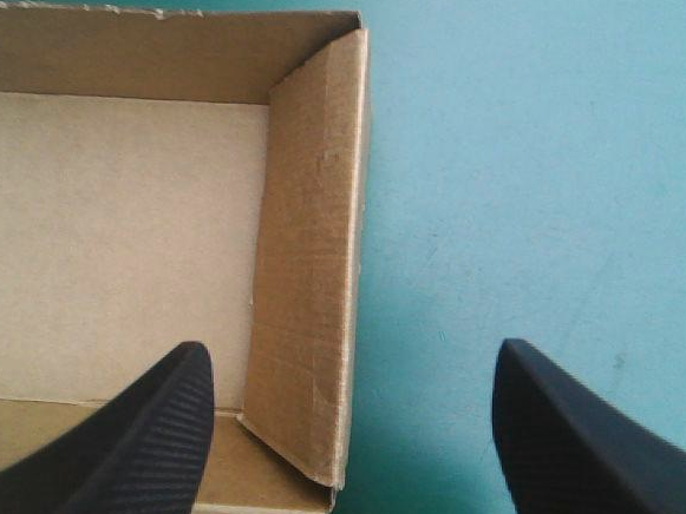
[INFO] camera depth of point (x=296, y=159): 27.6 centimetres.
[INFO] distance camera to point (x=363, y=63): 23.3 centimetres.
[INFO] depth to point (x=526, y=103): 33.1 centimetres.
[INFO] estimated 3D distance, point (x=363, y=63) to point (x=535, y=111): 14.1 centimetres.
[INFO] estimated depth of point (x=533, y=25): 33.4 centimetres.
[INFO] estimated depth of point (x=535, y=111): 33.1 centimetres.
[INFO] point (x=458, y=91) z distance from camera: 33.3 centimetres.
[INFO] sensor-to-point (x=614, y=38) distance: 33.3 centimetres.
